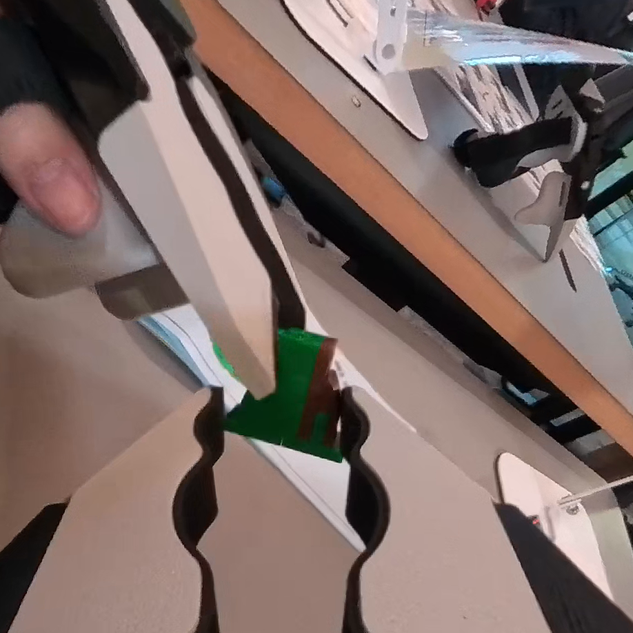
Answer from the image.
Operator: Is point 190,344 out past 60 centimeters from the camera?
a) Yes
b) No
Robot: b
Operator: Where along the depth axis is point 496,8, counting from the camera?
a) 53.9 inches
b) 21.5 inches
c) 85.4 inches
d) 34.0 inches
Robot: a
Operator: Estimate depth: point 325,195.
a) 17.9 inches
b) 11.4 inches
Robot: a
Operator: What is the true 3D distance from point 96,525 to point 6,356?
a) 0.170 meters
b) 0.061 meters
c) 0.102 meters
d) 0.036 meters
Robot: a
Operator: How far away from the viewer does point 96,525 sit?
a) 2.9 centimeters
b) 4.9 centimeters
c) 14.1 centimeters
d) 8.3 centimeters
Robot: d
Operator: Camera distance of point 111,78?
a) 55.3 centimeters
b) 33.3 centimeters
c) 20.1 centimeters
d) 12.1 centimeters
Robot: d
